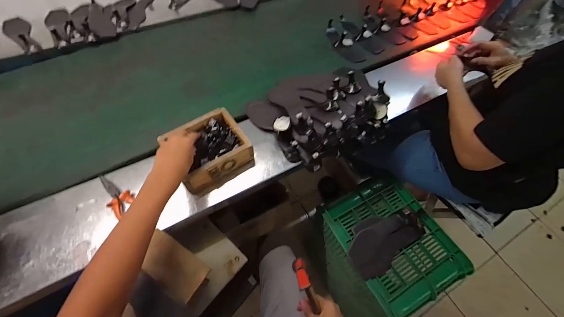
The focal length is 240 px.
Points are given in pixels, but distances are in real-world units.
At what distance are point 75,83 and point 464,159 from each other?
115.3 centimetres

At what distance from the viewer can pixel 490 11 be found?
35.37 inches

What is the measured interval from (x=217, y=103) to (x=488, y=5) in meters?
1.081

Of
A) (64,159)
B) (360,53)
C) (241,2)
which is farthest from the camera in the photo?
(241,2)

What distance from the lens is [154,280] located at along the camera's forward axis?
44.0 centimetres

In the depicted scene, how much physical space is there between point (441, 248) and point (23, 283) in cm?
104.8

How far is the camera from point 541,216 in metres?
1.489

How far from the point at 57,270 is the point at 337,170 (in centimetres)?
117.6

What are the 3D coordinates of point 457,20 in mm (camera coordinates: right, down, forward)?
(804, -633, 1100)

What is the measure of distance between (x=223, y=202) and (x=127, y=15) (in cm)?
82.4

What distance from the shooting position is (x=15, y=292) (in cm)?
45.9

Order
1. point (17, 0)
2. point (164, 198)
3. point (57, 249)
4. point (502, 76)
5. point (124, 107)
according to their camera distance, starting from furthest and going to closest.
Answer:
point (17, 0), point (124, 107), point (502, 76), point (57, 249), point (164, 198)

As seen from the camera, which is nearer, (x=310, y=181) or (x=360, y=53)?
(x=360, y=53)

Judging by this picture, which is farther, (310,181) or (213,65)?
(310,181)

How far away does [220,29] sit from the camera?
0.880m

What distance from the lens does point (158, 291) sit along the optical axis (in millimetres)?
434

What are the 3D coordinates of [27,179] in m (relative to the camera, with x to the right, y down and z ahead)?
(-0.659, 0.055, 0.623)

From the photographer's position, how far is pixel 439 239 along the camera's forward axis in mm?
767

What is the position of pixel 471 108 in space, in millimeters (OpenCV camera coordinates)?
(456, -121, 580)

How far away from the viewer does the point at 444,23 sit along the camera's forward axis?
106.5 centimetres

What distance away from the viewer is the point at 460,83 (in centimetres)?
64.3

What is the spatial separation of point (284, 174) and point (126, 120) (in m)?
0.514
